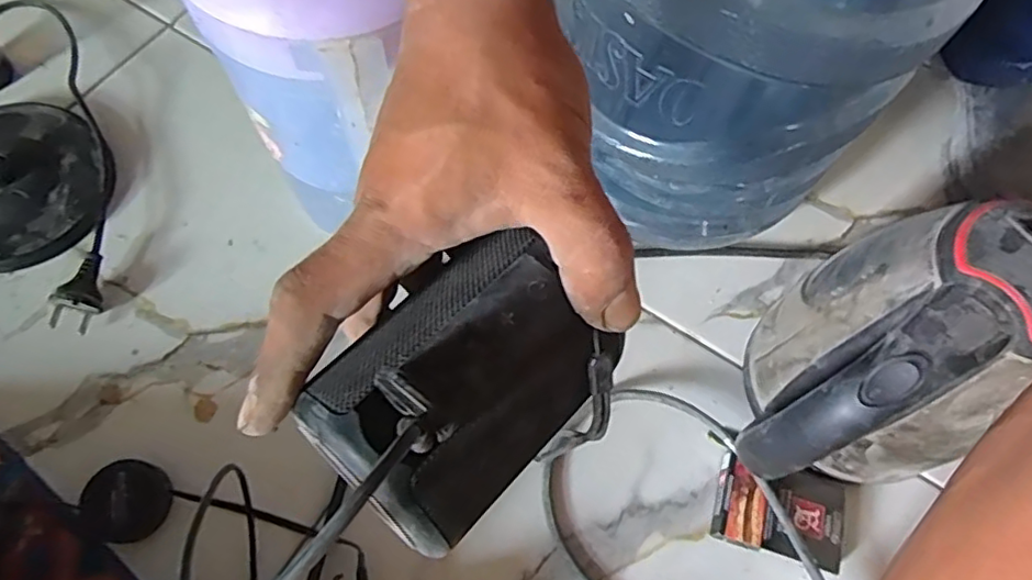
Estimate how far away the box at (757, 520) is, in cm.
46.5
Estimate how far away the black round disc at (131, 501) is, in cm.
44.2
